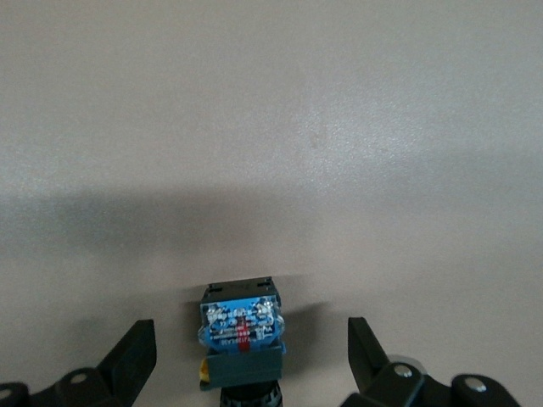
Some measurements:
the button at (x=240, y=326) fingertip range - 2.5 cm
